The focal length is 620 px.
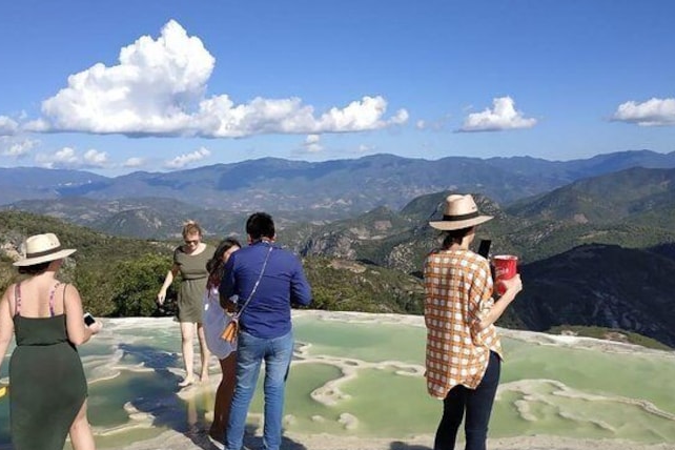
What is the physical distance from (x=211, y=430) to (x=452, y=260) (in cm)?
327

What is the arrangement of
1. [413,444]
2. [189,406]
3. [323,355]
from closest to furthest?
1. [413,444]
2. [189,406]
3. [323,355]

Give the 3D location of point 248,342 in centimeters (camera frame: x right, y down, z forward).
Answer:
(-69, 92, 486)

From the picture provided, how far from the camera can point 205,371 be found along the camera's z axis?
24.9ft

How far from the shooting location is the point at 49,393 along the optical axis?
4.07 meters

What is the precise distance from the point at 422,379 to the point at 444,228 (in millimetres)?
5104

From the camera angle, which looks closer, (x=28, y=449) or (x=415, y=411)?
(x=28, y=449)

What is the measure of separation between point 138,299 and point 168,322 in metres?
12.2

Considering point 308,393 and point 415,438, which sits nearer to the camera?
point 415,438

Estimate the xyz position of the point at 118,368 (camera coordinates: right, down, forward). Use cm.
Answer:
(-307, 201, 877)

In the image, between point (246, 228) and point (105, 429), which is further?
point (105, 429)

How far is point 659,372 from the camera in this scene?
8.65m

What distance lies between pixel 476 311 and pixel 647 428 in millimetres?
4156

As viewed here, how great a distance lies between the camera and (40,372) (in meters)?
4.03

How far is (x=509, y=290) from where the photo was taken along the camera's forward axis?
370cm

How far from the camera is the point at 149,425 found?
21.3ft

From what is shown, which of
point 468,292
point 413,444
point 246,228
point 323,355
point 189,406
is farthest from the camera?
point 323,355

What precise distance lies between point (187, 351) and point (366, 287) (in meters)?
71.6

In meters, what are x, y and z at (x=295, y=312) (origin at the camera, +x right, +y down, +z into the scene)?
(-0.84, 1.78, 12.61)

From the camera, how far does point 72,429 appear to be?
14.3 feet

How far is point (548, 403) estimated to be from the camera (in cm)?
740

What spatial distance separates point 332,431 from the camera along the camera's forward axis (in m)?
6.41

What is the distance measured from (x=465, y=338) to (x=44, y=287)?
8.87 ft
